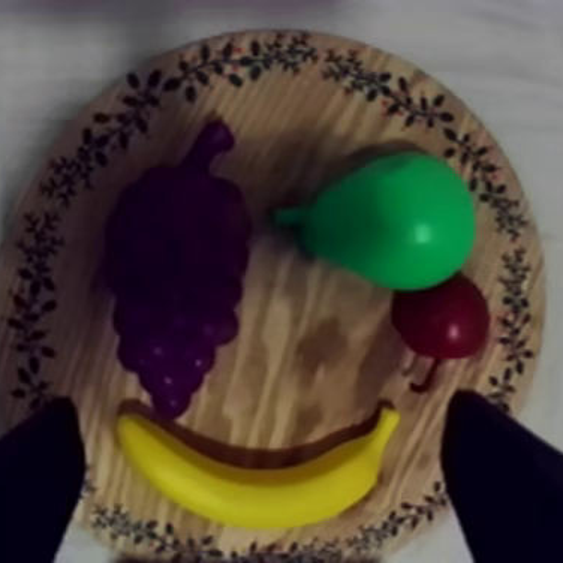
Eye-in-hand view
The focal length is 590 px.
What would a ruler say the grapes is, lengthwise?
11.8 cm
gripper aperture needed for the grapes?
6.1 cm
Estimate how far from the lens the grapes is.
23.3 cm
